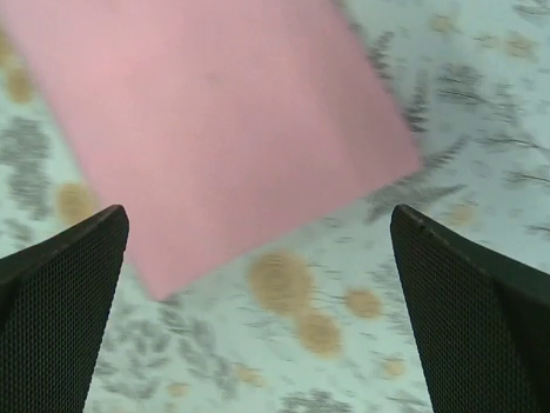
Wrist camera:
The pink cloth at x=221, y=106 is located 0.165m from the end effector's fingertips.
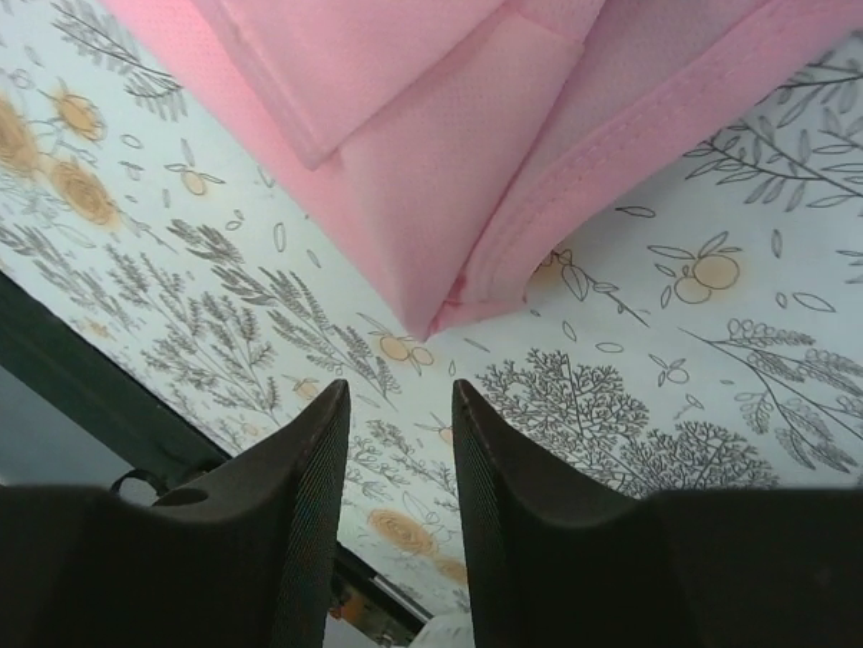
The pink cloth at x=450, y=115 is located 0.070m from the end effector's fingertips.
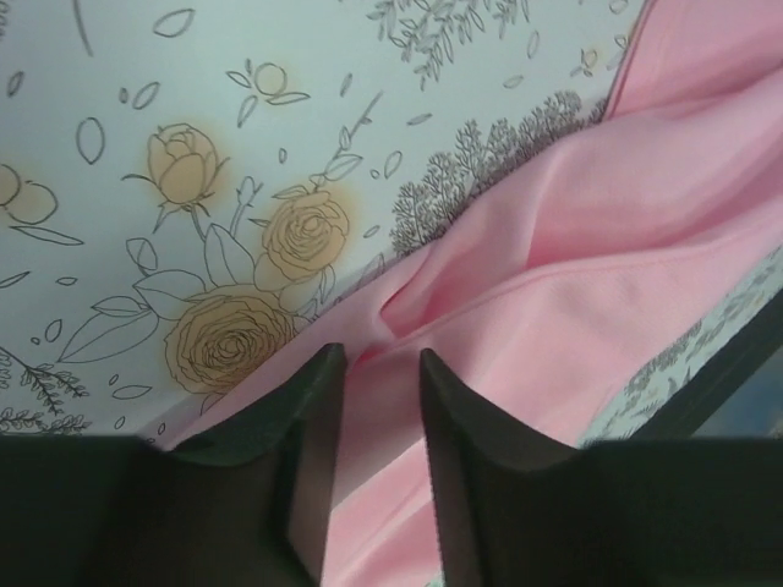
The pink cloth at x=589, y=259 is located 0.075m from the end effector's fingertips.
